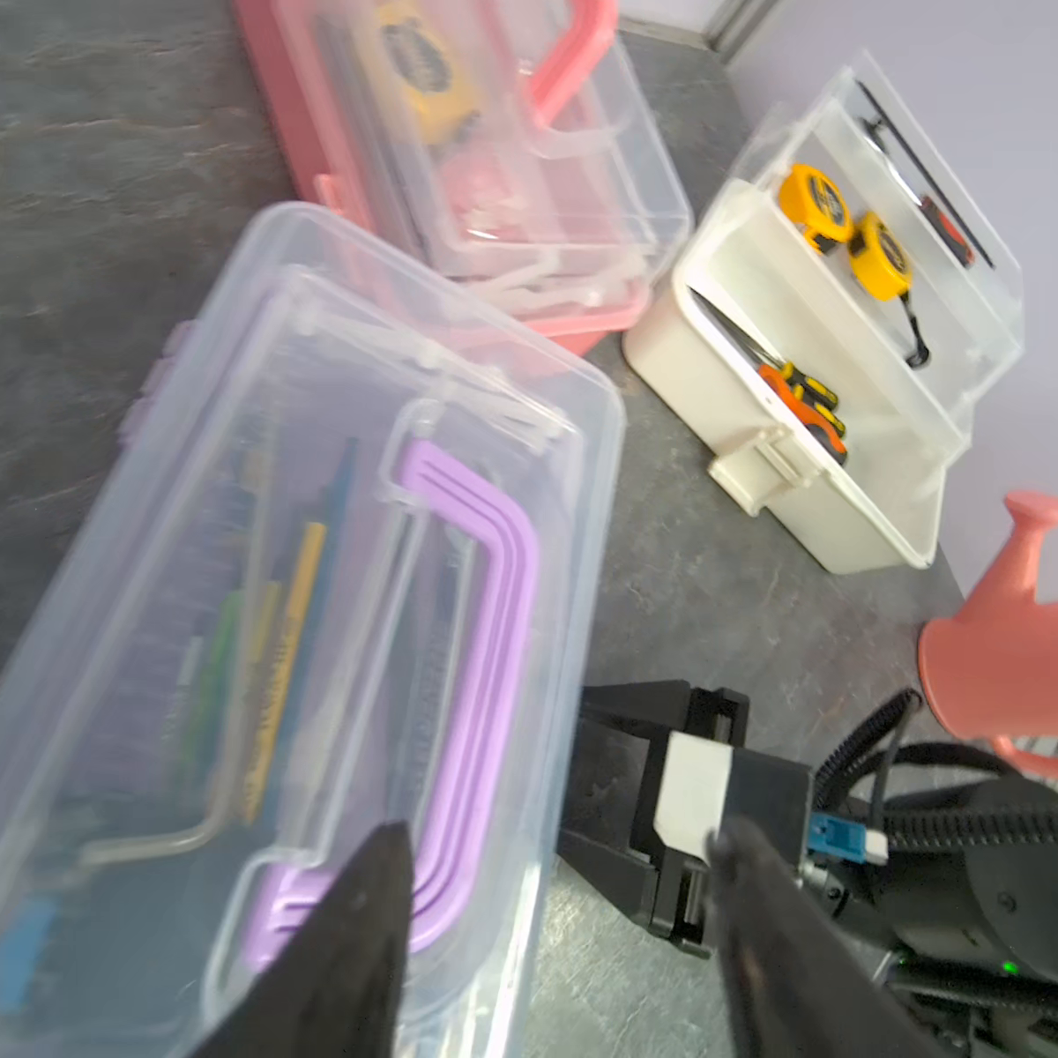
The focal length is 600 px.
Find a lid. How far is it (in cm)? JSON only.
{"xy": [486, 130], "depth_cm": 24.6}
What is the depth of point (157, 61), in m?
0.31
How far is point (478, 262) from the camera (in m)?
0.26
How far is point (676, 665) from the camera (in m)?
0.37
